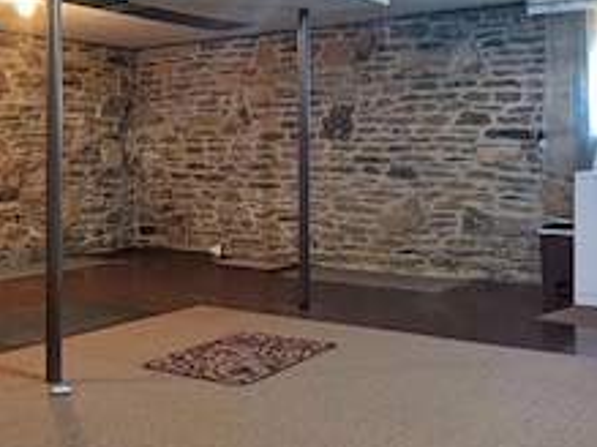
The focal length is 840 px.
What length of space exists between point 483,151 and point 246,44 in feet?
8.71

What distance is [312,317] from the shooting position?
5539 millimetres

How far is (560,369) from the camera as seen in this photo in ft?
14.3

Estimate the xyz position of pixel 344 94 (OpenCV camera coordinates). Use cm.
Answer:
(41, -122, 779)

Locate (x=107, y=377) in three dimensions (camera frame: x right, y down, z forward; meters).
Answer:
(-0.92, 0.73, 4.04)

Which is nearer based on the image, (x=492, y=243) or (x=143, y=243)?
(x=492, y=243)

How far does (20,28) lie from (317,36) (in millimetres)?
2787

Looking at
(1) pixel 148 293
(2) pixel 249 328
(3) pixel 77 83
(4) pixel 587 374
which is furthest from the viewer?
(3) pixel 77 83

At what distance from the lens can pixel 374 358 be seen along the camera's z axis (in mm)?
4494

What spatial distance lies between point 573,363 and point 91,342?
8.39 ft

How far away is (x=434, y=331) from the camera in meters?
5.17

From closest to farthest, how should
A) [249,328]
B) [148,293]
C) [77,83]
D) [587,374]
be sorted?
[587,374]
[249,328]
[148,293]
[77,83]

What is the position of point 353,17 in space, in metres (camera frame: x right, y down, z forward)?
(0.46, -1.80, 7.21)

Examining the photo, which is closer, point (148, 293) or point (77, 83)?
point (148, 293)

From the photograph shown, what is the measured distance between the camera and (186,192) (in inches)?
349

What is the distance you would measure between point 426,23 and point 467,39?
405 mm

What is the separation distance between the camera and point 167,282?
6896 mm

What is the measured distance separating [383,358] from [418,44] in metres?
3.72

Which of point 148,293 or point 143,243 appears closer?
point 148,293

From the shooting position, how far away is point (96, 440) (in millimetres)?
3193

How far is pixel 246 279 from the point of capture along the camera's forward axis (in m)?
7.11

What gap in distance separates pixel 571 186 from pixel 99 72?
483 cm

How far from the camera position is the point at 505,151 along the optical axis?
7.07 m
